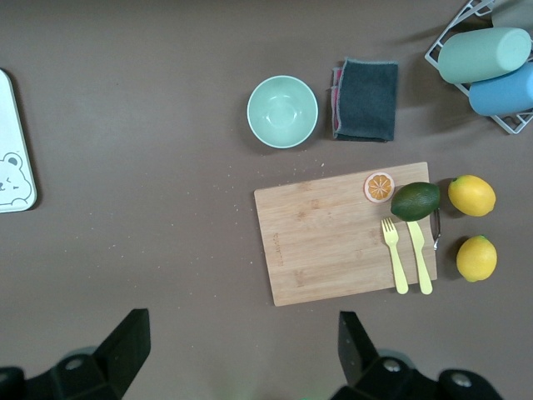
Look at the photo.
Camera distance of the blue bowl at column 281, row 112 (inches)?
It's about 22.9 in away.
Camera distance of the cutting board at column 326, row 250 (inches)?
It's about 24.6 in away.
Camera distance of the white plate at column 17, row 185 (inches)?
It's about 24.3 in away.
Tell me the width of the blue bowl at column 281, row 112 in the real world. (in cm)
Around 12.0 cm, I'd say.
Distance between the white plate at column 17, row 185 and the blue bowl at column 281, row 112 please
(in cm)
My estimate is 52.6 cm.
